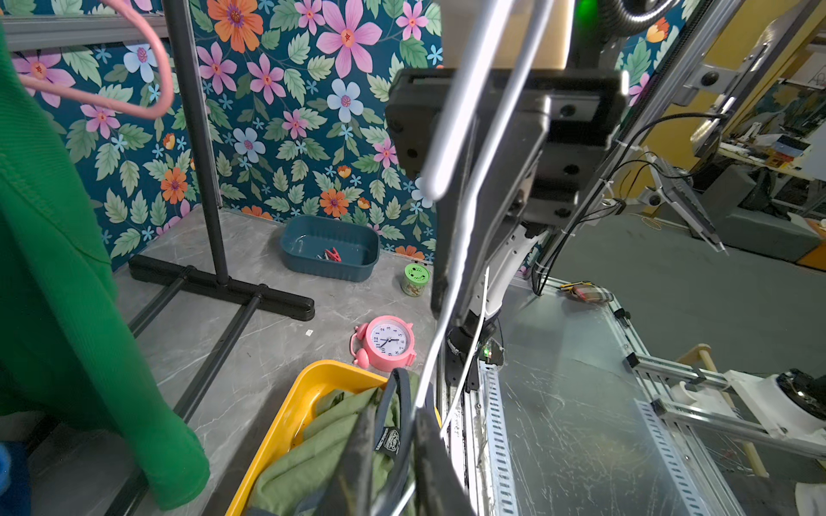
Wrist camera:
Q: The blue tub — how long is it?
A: 264 millimeters.
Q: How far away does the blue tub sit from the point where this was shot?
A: 850 millimeters.
